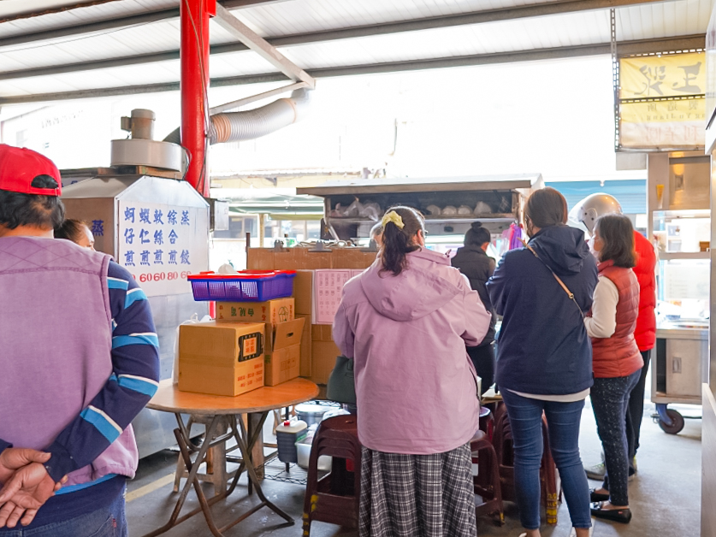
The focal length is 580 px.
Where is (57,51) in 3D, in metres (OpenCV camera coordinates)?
(-3.51, -2.54, 6.98)

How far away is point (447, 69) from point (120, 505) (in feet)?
19.9

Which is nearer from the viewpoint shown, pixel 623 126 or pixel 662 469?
pixel 662 469

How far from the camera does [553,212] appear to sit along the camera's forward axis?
263cm

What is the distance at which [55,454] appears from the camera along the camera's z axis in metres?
1.38

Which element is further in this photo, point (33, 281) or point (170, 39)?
point (170, 39)

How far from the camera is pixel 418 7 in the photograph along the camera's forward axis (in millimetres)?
5466

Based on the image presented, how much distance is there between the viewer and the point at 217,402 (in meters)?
2.92

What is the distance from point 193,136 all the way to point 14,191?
13.0 ft

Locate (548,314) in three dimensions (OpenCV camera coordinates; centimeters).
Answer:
(86, 21, 257)

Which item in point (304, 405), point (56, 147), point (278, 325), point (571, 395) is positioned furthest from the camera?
point (56, 147)

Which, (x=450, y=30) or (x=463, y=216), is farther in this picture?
(x=450, y=30)

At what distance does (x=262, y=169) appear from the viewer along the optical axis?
426 inches

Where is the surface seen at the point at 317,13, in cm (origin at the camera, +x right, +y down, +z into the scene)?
(-39, -249, 569)

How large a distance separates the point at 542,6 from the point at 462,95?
5.63 m

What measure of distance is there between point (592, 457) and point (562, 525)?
46.9 inches

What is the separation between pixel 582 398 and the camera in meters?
2.64

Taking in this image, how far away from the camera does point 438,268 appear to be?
7.67ft

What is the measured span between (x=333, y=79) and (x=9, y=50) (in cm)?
370

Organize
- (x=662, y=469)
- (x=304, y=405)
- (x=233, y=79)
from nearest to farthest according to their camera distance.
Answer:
1. (x=662, y=469)
2. (x=304, y=405)
3. (x=233, y=79)

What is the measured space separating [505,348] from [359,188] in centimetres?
225

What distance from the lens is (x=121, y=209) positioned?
154 inches

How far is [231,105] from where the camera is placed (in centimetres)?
646
